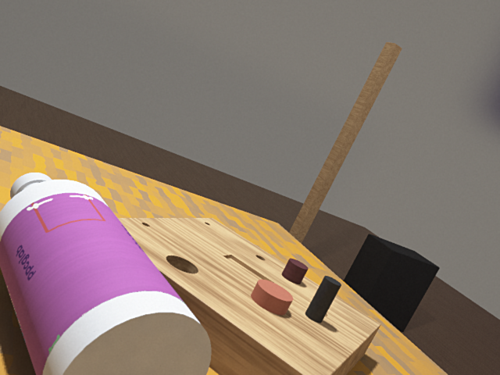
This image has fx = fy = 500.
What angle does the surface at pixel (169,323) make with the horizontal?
90 deg
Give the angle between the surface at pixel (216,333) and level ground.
90 deg
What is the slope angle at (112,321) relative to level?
40 deg
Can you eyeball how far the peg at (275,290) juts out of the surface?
1 cm
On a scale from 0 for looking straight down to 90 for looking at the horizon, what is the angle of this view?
81 deg
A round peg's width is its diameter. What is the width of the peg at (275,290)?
3 cm
